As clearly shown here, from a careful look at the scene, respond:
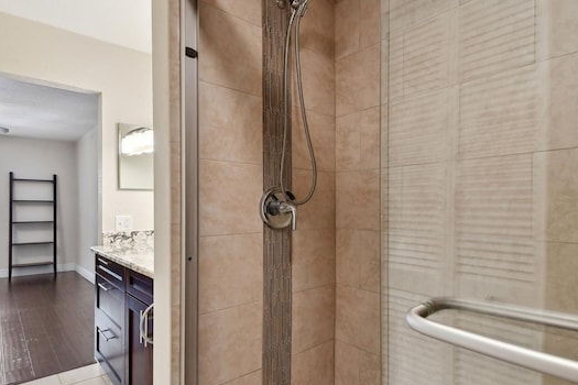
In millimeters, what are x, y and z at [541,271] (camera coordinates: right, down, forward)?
(520, 162, 695)

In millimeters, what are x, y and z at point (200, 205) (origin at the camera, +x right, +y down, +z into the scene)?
(-334, 47, 1259)

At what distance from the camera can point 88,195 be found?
5512 mm

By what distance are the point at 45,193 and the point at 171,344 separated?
6.32m

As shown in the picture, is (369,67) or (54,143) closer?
(369,67)

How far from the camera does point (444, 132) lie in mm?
829

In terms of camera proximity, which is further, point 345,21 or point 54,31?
point 54,31

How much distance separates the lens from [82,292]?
184 inches

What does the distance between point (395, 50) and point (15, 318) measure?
449 centimetres

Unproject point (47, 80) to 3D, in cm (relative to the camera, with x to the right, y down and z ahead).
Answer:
(-179, -83, 243)

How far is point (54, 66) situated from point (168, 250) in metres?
2.18

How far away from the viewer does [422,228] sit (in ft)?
2.85

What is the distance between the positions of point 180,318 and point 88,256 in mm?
5130

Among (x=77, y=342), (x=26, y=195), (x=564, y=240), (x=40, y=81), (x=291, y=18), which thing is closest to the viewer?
(x=564, y=240)

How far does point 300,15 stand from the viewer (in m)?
1.46

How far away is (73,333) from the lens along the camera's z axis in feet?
10.3

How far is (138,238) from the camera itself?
2.86 meters

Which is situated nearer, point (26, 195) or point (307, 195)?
point (307, 195)

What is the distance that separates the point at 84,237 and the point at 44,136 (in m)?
1.90

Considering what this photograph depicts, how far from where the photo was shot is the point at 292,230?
1.52 meters

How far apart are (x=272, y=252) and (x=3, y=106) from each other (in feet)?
14.2

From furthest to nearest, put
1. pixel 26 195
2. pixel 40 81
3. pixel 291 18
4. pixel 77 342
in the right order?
1. pixel 26 195
2. pixel 77 342
3. pixel 40 81
4. pixel 291 18

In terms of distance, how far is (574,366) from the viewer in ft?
1.66
